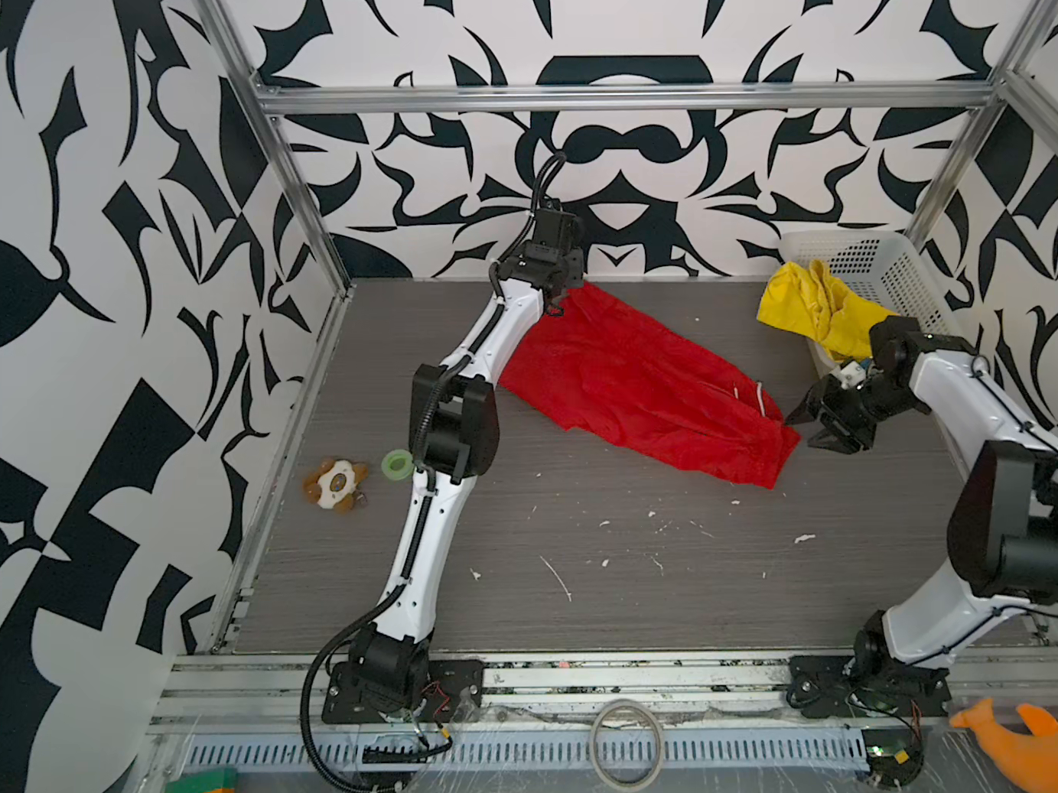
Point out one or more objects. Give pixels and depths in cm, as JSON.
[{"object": "aluminium frame crossbar", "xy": [979, 97], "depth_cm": 96.0}, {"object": "brown white paw toy", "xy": [337, 483], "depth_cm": 91.2}]
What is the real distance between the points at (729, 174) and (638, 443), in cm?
54.3
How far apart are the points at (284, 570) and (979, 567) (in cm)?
87.8
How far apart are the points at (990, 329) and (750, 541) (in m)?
0.552
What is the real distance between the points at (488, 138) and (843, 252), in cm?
75.8
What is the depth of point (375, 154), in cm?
105.8
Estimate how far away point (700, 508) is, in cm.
91.5
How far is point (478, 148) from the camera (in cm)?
104.8
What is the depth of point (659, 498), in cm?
92.9
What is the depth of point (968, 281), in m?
1.047
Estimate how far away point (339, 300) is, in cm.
128.1
